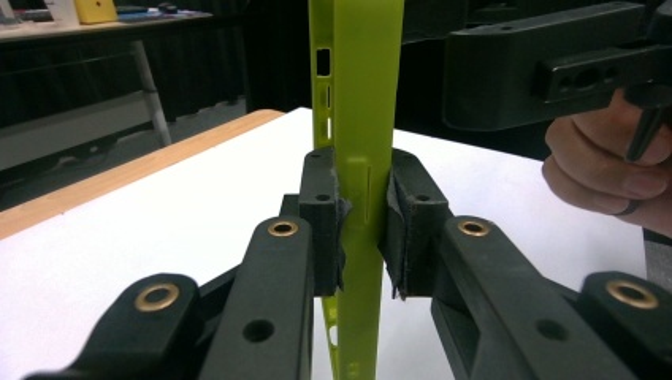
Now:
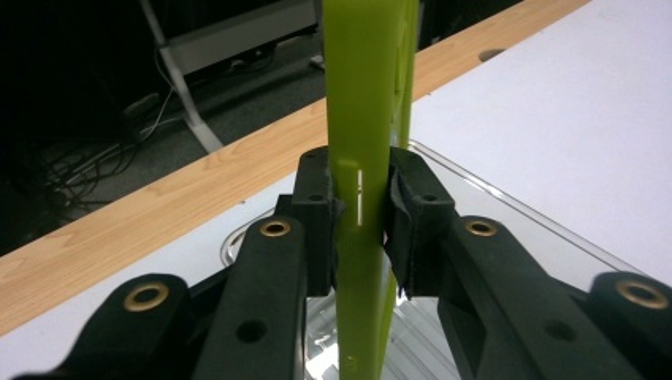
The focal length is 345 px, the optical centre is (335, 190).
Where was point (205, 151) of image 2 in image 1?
hidden
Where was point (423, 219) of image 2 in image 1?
on the gripper
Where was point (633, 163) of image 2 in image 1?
[177, 265]
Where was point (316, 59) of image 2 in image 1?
hidden
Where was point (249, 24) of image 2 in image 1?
[69, 123]
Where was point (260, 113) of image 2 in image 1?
hidden
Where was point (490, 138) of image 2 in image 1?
[81, 253]
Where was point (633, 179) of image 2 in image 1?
hidden
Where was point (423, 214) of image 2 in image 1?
on the gripper
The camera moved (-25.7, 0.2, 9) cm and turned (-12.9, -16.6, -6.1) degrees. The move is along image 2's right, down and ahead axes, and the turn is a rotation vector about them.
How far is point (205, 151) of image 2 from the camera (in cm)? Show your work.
Same point in image 1: hidden, so can't triangulate
Depth ≈ 147.7 cm
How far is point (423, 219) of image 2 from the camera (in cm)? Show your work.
Same point in image 1: it moves with the camera, so can't triangulate
Depth ≈ 8.0 cm
